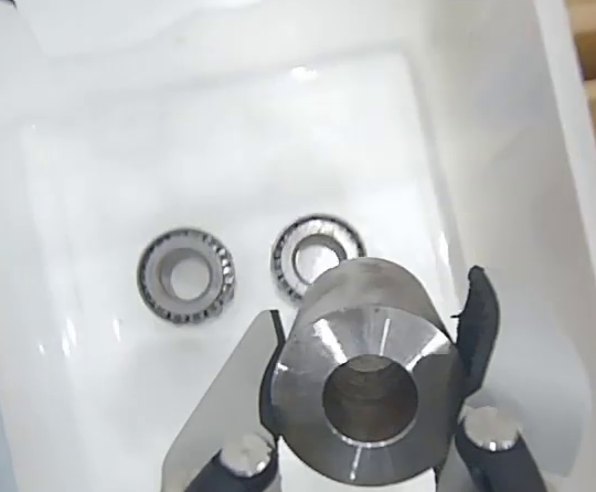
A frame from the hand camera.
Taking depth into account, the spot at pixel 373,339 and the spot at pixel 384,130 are 0.15 m apart.
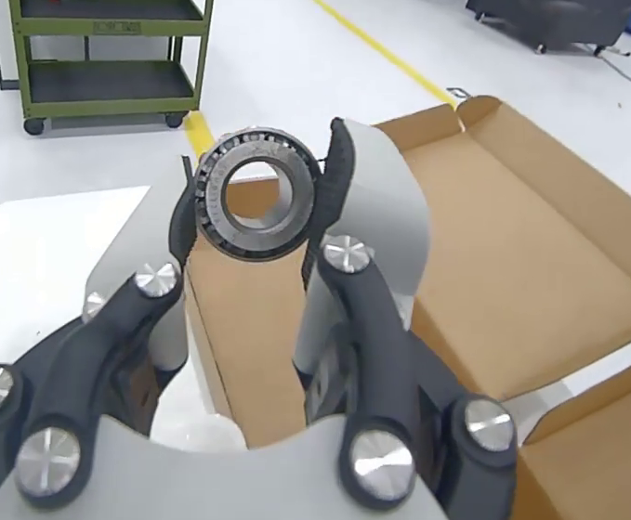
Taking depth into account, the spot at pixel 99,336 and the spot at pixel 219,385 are 0.33 m apart.
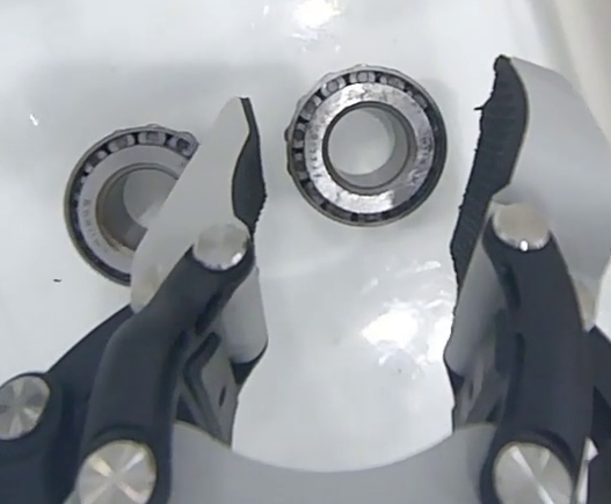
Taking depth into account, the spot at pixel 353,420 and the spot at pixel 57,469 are 0.10 m apart.
